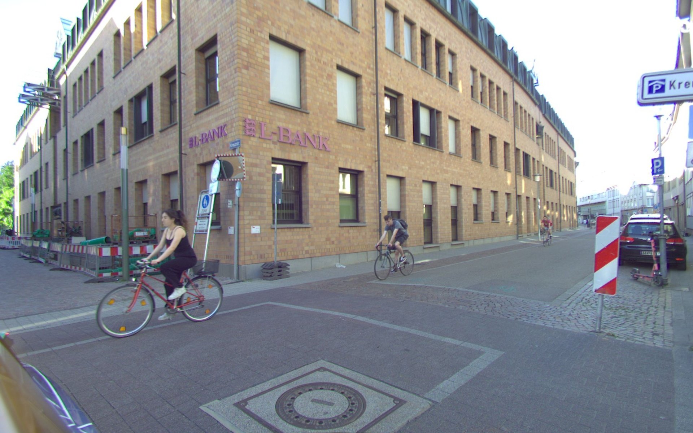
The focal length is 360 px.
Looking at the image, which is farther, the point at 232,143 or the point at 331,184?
the point at 331,184

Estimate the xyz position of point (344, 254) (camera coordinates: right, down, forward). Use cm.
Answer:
(14, 140, 1321)

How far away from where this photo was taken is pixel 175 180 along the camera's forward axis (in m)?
13.7

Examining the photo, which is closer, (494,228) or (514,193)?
(494,228)

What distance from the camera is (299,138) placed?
38.6 ft

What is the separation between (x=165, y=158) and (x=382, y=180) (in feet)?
28.0

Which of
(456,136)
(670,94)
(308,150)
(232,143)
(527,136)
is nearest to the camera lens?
(670,94)

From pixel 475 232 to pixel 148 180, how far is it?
17.8 m

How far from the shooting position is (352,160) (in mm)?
13731

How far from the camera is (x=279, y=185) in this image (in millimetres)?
10391

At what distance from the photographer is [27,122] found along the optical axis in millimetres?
39762

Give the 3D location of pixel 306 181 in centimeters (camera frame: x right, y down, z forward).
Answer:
(-116, -111, 1213)

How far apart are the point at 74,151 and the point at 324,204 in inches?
843

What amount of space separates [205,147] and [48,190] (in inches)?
1086

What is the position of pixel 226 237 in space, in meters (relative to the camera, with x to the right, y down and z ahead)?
(-3.34, 0.62, 10.54)

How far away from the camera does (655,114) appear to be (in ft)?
28.2

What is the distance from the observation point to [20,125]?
43.9 m

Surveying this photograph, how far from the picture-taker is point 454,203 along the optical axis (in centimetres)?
2072

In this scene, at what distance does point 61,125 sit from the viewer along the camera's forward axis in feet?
87.4

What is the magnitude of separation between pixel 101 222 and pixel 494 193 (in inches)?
981

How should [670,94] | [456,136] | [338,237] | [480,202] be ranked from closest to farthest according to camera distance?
[670,94], [338,237], [456,136], [480,202]

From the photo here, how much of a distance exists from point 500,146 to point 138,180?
23.0 metres

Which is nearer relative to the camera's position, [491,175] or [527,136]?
[491,175]
